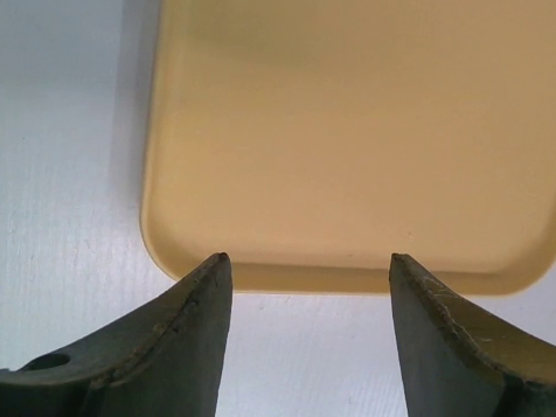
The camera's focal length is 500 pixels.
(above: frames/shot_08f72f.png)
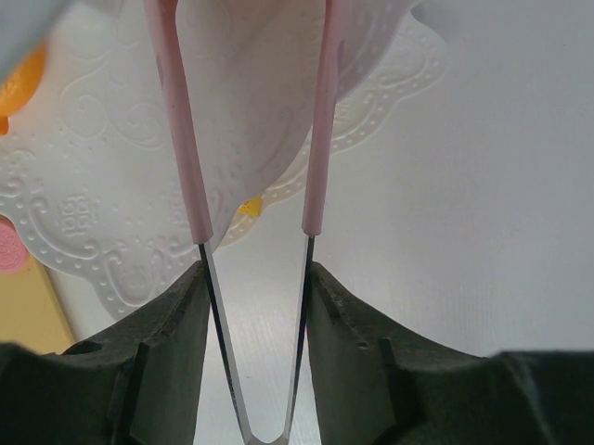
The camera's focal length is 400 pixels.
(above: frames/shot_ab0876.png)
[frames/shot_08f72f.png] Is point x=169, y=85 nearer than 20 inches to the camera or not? Yes.
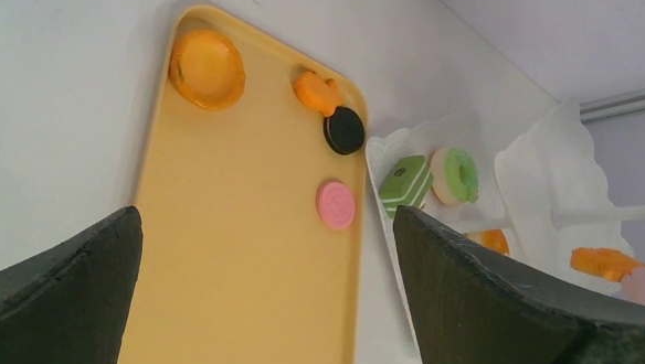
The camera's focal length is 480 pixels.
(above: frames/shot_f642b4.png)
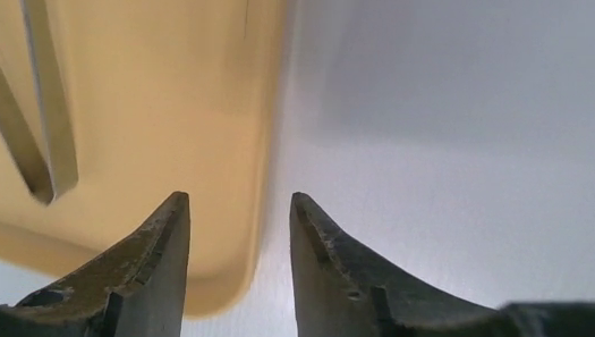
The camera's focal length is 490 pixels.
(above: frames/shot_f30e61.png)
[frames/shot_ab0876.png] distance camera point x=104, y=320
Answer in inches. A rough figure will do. Around 13 inches.
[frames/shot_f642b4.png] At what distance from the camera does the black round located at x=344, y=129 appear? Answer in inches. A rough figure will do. Around 18 inches.
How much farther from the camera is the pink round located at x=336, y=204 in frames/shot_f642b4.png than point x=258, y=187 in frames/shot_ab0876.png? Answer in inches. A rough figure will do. 12 inches.
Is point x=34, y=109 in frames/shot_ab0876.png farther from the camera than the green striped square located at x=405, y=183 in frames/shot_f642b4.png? No.
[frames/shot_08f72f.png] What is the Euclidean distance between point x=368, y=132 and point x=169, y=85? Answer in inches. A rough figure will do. Around 4 inches.
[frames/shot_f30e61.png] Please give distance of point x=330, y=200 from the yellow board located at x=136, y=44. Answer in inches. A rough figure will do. Around 3 inches.
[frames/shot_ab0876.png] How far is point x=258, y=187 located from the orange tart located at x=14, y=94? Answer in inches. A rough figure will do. Around 4 inches.
